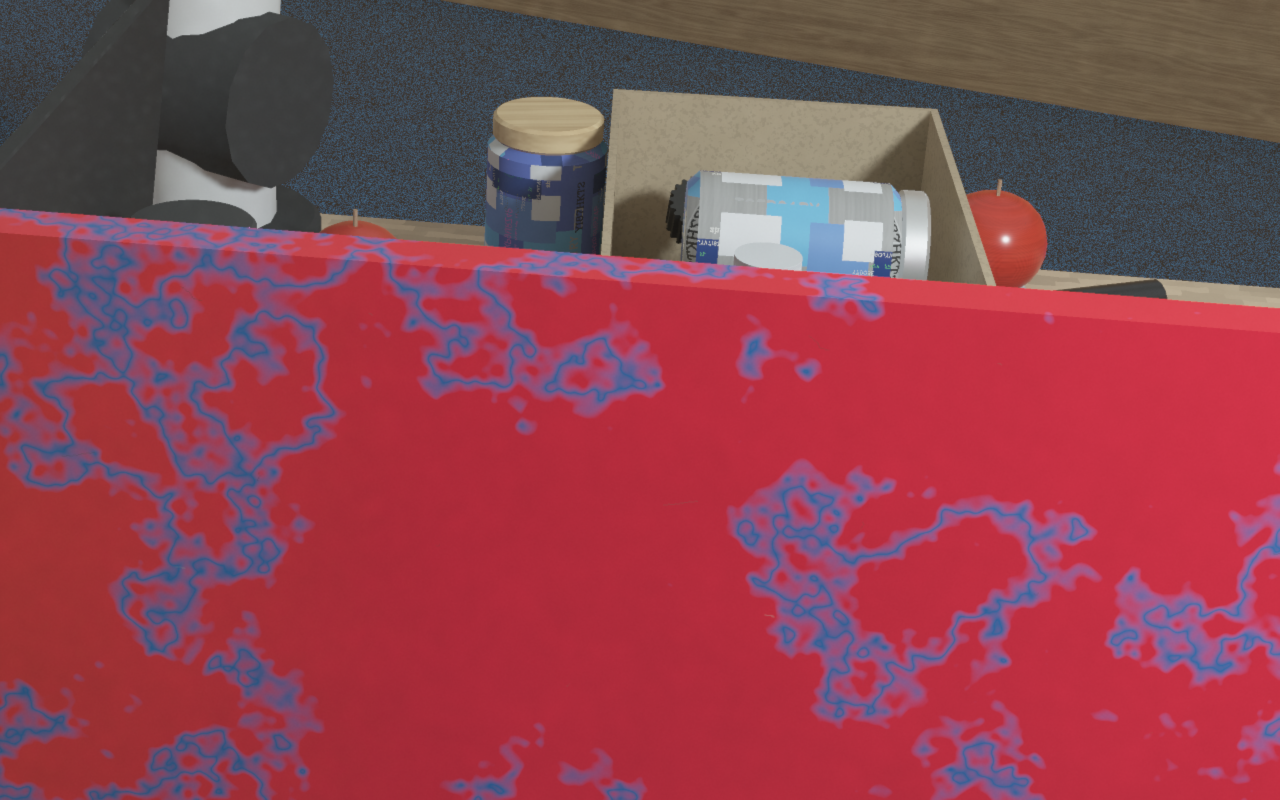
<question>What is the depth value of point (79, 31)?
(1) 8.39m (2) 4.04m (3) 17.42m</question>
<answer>2</answer>
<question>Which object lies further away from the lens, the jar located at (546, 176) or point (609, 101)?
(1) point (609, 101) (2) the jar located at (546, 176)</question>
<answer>1</answer>
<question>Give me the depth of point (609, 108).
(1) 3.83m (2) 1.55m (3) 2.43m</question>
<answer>1</answer>
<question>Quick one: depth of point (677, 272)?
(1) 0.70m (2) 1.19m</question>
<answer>1</answer>
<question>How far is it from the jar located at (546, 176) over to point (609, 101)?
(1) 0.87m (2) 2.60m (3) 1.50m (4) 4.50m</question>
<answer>2</answer>
